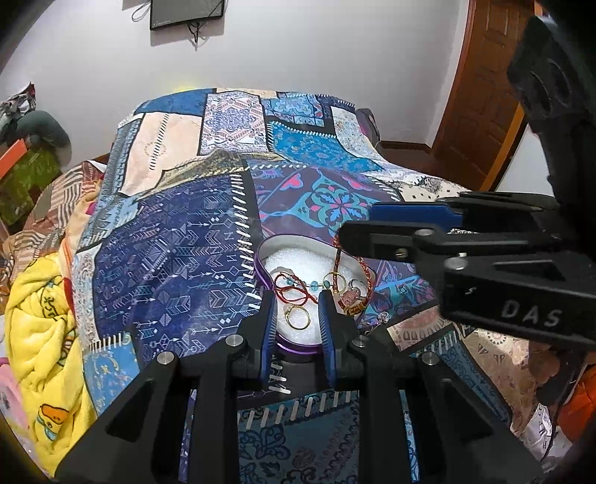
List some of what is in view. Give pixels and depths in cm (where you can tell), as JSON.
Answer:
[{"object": "yellow blanket", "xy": [37, 335]}, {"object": "patchwork bedspread", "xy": [178, 245], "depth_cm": 19.7}, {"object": "round purple-rimmed box", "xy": [262, 276], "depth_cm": 17.1}, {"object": "wooden door", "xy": [480, 85]}]

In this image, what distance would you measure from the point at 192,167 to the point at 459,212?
42.4cm

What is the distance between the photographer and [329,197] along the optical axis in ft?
0.878

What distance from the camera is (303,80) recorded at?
1.215m

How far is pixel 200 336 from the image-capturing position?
156 mm

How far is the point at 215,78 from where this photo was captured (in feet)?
3.365

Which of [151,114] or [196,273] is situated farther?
[151,114]

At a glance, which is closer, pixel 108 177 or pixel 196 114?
pixel 108 177

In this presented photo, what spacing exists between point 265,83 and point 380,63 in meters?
0.859

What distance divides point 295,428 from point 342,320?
0.093m

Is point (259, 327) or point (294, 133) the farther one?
point (294, 133)

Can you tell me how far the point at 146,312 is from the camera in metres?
0.161

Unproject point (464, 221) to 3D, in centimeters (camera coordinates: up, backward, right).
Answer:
(1.1, -10.9, 9.7)

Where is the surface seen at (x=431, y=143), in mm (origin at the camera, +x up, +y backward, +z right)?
(976, -1878, 1326)

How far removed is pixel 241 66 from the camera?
40.30 inches

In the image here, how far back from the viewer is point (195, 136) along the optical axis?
489mm

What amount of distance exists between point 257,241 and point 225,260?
0.125 ft

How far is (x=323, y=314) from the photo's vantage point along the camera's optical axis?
0.336 ft
